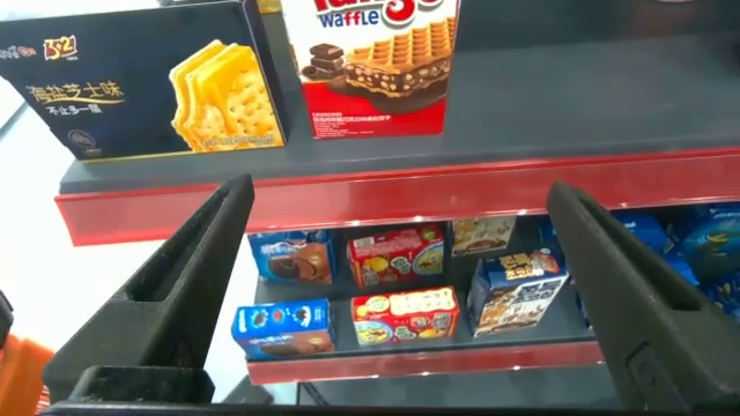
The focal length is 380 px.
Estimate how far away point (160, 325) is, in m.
0.073
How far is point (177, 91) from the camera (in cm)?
23.3
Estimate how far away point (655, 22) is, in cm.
35.2
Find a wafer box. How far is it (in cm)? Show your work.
Pixel: (376, 58)
Endpoints: (297, 69), (450, 69)
Apparent size = 450 - 297 = 153 px
Actual size ≈ 9.3 cm
Distance = focal length * actual size / apparent size = 380 * 9.3 / 153 = 23.1 cm
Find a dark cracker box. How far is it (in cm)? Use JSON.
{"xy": [152, 80], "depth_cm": 22.6}
